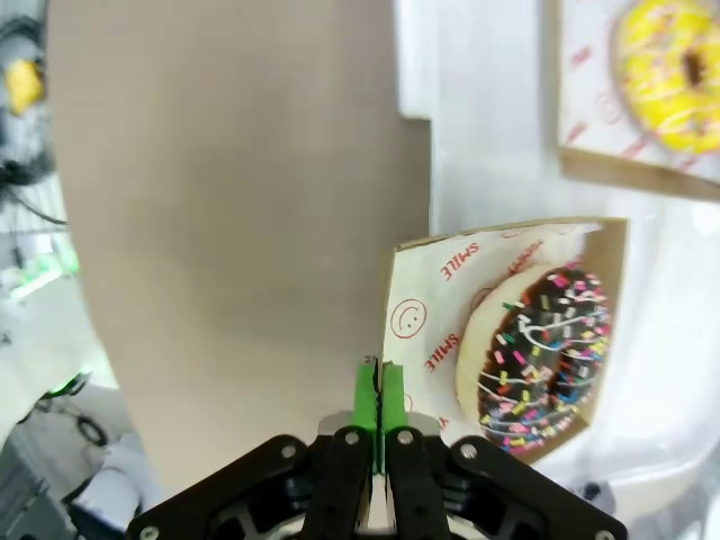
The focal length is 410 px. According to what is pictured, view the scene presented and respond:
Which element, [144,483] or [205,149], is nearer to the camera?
[205,149]

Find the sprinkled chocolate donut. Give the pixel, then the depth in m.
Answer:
(540, 360), 0.162 m

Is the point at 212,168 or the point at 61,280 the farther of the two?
the point at 61,280

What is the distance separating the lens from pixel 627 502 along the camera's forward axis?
0.329 meters

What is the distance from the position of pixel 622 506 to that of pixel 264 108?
19.72 inches

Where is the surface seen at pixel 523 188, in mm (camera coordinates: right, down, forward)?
(91, -51, 214)

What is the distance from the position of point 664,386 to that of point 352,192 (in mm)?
287

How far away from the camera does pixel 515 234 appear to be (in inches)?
6.44

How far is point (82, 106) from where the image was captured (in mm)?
223

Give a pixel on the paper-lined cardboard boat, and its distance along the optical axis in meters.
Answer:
(434, 305), 0.157 meters

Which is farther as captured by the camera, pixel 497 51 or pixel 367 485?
pixel 497 51

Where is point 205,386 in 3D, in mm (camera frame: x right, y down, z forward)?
(-128, 87, 312)

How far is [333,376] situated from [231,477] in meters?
0.201

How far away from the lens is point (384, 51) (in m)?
0.197

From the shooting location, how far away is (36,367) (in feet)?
1.160

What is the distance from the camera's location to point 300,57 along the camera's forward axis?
20.3 centimetres

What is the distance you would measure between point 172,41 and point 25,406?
41.2 centimetres

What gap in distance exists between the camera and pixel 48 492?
2.167m

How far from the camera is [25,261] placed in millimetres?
410
